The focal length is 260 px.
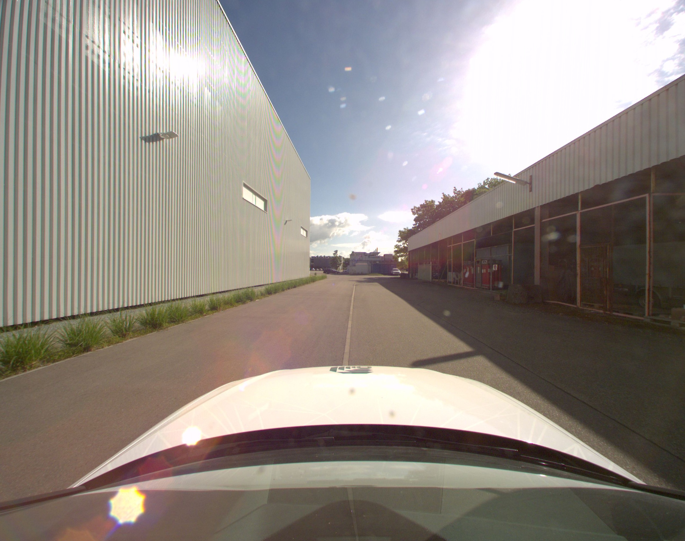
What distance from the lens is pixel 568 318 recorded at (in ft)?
23.2

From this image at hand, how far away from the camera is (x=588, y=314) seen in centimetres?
743

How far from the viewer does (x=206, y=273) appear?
39.1ft

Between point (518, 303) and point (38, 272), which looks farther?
point (518, 303)

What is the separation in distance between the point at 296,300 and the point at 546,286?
10462mm

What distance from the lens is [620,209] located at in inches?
546

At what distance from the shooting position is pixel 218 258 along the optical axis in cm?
1298

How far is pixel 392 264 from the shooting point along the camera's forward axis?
214ft

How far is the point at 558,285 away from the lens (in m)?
9.82

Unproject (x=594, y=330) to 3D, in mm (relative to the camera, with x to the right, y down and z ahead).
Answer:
(5475, 1350, 5681)

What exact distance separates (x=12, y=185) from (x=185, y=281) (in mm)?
5705

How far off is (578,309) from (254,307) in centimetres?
1093

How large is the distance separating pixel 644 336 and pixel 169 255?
13.5 m

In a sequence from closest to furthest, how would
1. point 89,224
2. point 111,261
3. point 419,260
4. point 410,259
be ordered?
point 89,224 < point 111,261 < point 419,260 < point 410,259

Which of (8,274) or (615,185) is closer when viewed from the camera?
(8,274)

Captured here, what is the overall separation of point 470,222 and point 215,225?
15.0 m

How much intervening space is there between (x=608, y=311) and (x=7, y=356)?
12975 mm

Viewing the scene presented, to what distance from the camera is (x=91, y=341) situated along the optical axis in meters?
4.38

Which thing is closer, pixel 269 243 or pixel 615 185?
pixel 615 185

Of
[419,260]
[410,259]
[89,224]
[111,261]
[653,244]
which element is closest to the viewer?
[89,224]

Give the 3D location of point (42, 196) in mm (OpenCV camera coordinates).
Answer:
(-6777, -1597, 5702)

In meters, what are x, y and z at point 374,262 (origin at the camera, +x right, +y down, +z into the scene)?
(6.97, -1.65, 65.43)

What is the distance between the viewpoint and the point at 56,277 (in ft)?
19.6
